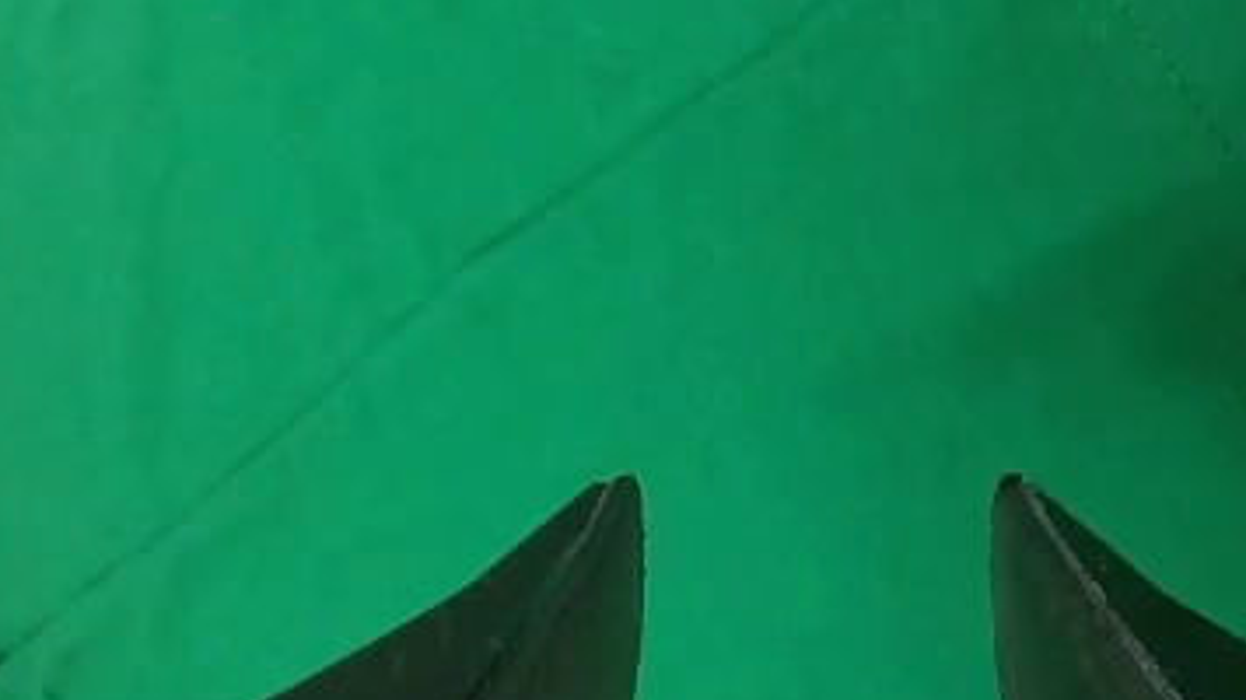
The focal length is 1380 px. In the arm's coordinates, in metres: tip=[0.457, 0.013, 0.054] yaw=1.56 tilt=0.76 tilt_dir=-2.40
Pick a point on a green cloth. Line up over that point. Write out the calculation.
Green cloth: pixel (383, 15)
Spot straight below the gripper: (980, 399)
Error right in the picture ≈ -0.103 m
Error up in the picture ≈ 0.043 m
Picture right, in the arm's axes = (cos(yaw), sin(yaw)) = (cos(1.56), sin(1.56)) = (0.011, 1.000)
Picture up, in the arm's axes = (-sin(yaw), cos(yaw)) = (-1.000, 0.011)
Move = error right * picture right + error up * picture up = -0.103 * (0.011, 1.000) + 0.043 * (-1.000, 0.011) = (-0.044, -0.103) m
Target = tip + move = (0.457, 0.013) + (-0.044, -0.103) = (0.413, -0.090) m
Distance to move = sqrt((-0.044)^2 + (-0.103)^2) = 0.112 m
Lined up before moving (within 0.02 m)? 0.112 >= 0.02, so no
